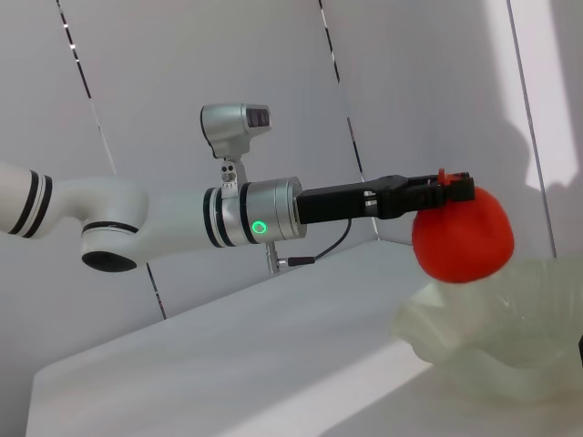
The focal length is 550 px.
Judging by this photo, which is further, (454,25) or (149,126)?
(149,126)

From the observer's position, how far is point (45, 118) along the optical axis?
80.0 cm

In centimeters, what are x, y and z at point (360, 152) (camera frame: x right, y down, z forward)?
(11.1, -11.9, 97.5)

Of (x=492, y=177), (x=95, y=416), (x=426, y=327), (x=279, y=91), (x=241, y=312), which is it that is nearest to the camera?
(x=426, y=327)

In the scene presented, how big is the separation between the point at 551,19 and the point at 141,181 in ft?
1.968

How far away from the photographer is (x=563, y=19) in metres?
0.532

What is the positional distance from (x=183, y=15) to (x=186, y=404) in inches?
22.76

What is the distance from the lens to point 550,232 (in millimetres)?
641

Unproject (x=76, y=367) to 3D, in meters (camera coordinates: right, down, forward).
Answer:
(-0.309, 0.206, 0.778)

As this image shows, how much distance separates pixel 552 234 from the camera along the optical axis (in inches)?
25.13

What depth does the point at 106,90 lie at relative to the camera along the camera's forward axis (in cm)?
82.5

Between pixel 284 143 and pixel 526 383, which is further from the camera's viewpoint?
pixel 284 143

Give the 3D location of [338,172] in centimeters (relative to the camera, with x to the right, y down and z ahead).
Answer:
(7.3, -8.4, 97.9)

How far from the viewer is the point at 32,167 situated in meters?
0.801

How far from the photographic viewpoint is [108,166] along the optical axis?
0.840 metres

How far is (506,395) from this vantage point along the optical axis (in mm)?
433

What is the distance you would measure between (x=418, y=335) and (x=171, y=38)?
593 mm

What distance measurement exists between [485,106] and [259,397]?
0.424m

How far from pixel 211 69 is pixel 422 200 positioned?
53.3 centimetres

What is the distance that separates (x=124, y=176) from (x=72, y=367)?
288 millimetres

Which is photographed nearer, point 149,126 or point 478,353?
point 478,353

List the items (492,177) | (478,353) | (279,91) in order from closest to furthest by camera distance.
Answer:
(478,353) → (492,177) → (279,91)

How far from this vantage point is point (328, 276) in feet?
2.890
